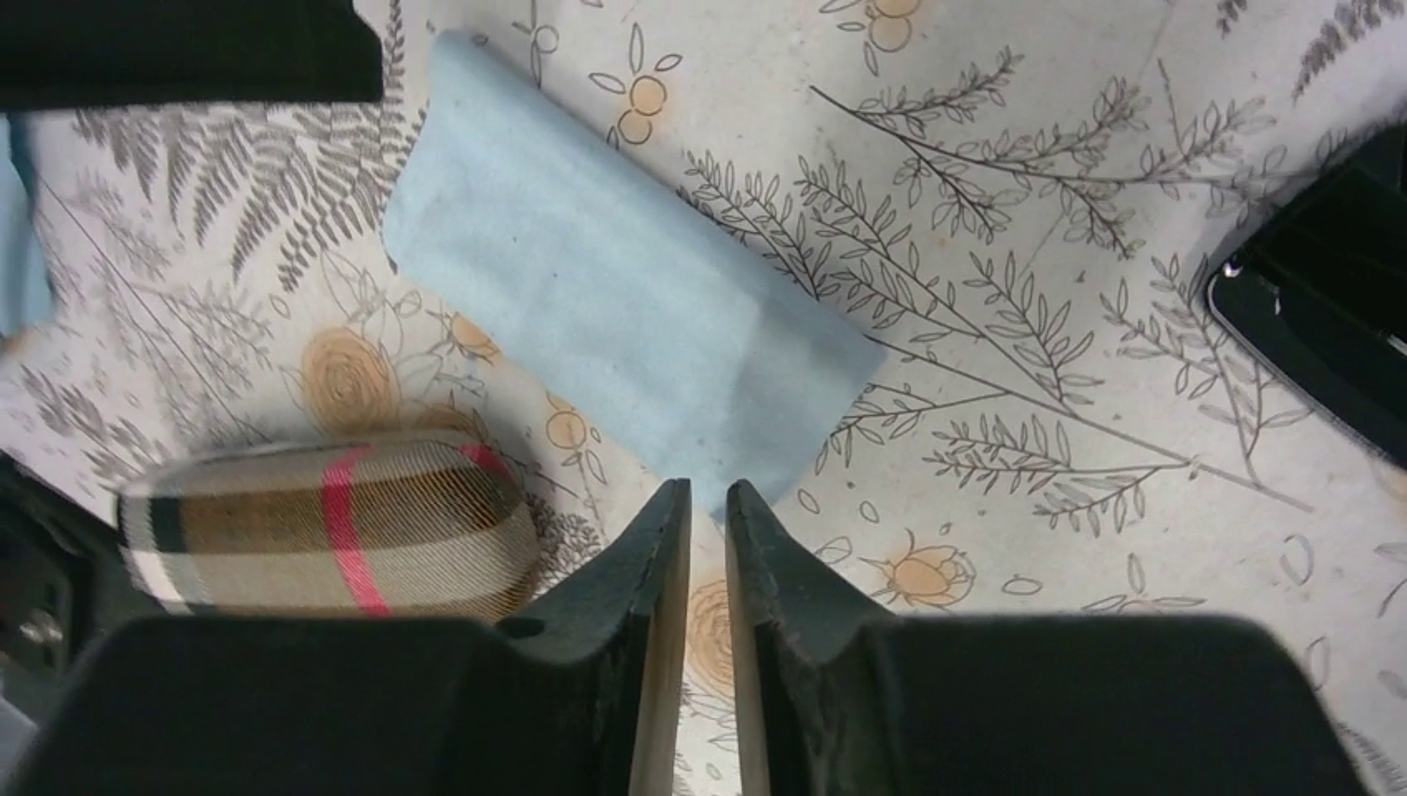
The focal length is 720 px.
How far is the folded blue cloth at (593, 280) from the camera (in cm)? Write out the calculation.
True size ≈ 13.8 cm
Opposite edges: (417, 149), (820, 449)
Apparent size = √((820 - 417)² + (449 - 149)²) = 502 px
Distance = focal length · true size / apparent size = 720 · 13.8 / 502 = 19.8 cm
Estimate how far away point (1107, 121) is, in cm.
14.5
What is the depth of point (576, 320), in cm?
19.5
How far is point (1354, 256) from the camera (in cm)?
12.2
